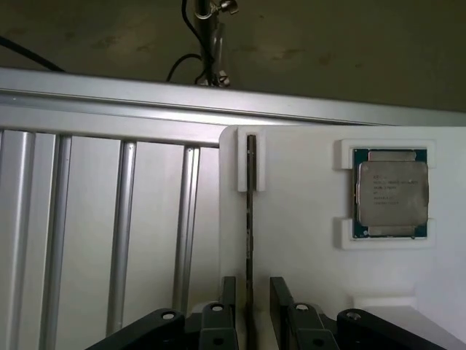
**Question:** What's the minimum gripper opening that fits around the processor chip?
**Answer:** 43 mm

